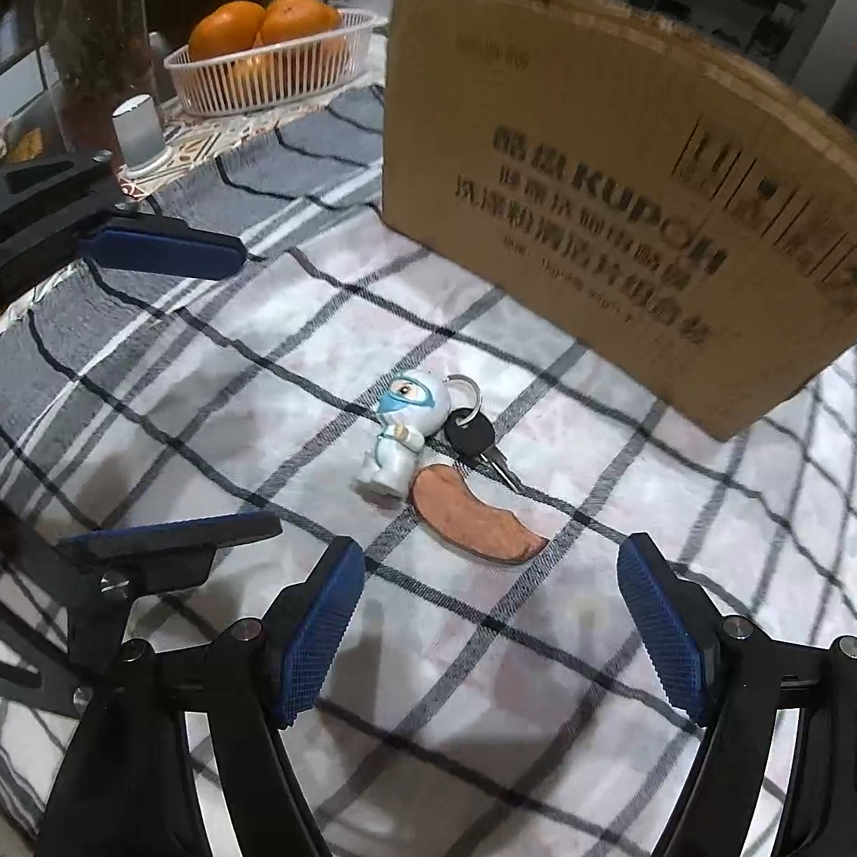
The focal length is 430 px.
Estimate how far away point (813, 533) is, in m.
0.189
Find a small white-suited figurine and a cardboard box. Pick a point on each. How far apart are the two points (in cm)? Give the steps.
Small white-suited figurine: at (414, 405), depth ≈ 15.7 cm
Cardboard box: at (582, 151), depth ≈ 13.2 cm
Offset in the image plane ≈ 11.1 cm
Depth offset = 15.7 - 13.2 = 2.5 cm
Distance = sqrt(offset in the image plane^2 + depth offset^2) = sqrt(11.1^2 + 2.5^2) = 11.4 cm
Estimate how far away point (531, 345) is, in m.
0.209
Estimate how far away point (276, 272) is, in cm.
19.4
